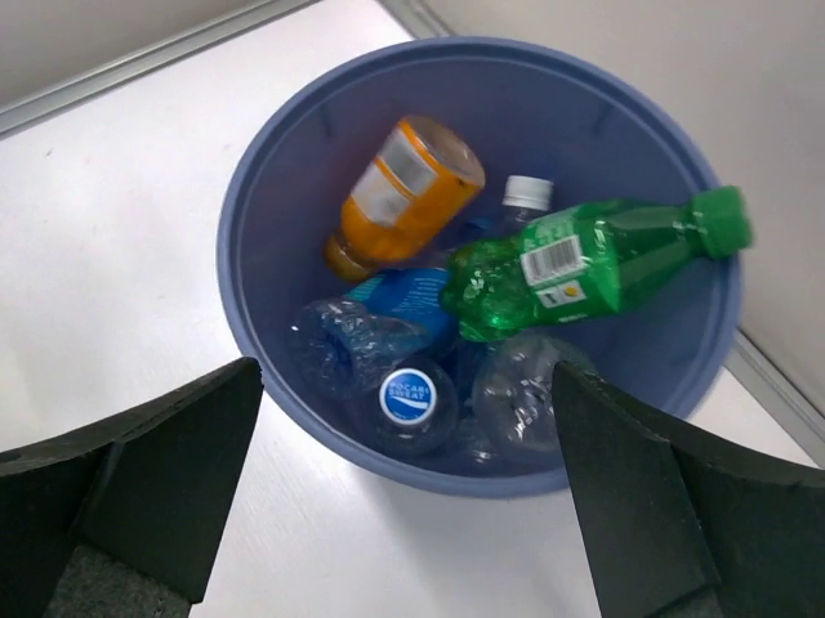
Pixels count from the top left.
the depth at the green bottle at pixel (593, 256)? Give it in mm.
231 millimeters.
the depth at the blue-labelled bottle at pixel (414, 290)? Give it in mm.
319 millimeters.
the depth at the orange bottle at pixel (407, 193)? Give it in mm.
292 millimeters.
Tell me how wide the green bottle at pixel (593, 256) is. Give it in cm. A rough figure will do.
5 centimeters.
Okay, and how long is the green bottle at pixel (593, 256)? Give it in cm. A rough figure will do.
16 centimeters.
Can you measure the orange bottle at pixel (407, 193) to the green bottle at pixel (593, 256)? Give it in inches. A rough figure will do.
5 inches.
